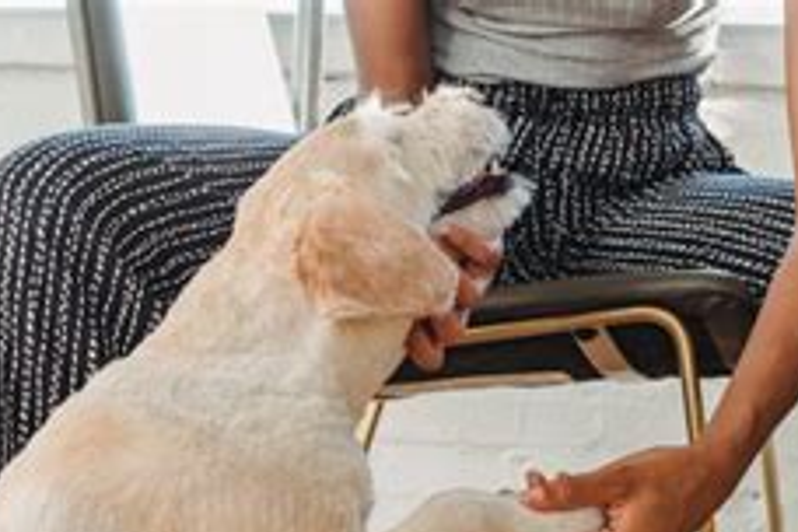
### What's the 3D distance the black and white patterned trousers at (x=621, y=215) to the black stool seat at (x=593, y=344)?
About 14 cm.

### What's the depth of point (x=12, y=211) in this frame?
About 200 cm.

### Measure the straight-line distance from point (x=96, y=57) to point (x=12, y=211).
Somewhere around 43 cm.

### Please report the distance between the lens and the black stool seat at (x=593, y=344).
Roughly 205 cm.

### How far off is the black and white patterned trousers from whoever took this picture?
Looks like 213 cm.

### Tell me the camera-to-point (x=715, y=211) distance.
The camera is 208 cm from point (x=715, y=211).

